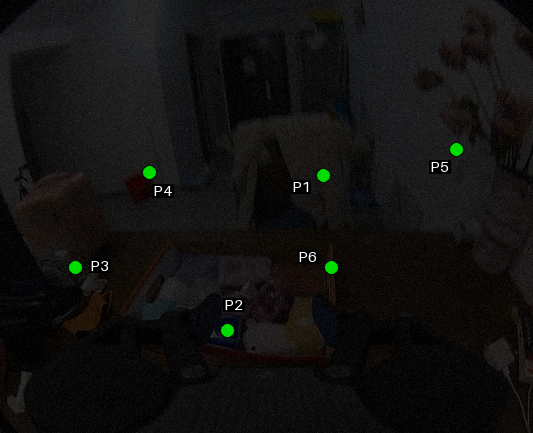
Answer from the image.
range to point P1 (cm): 96.8
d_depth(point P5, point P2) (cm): 28.1
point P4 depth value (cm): 268.5
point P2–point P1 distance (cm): 79.2
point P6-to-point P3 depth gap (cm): 9.3
